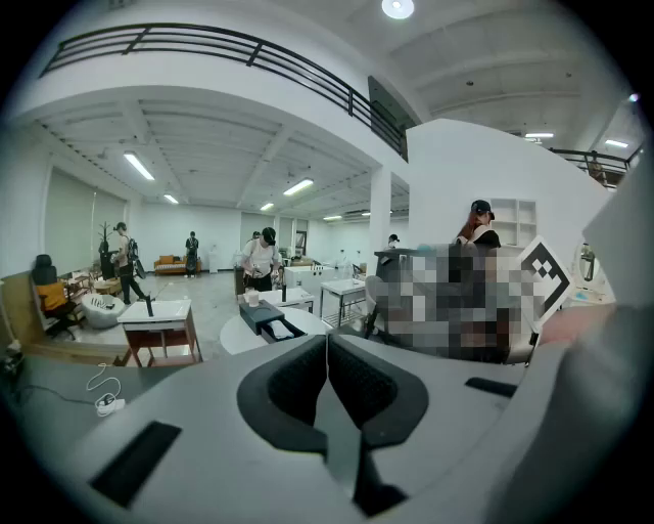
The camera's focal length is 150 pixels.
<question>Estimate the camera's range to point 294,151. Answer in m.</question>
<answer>2.493m</answer>
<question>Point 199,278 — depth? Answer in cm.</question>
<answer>460.7cm</answer>
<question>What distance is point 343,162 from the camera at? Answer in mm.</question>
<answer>2845mm</answer>
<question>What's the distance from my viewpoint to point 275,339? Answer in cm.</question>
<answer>59.4cm</answer>
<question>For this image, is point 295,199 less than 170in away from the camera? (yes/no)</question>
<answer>no</answer>
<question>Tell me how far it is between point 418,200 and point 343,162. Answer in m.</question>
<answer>1.727m</answer>
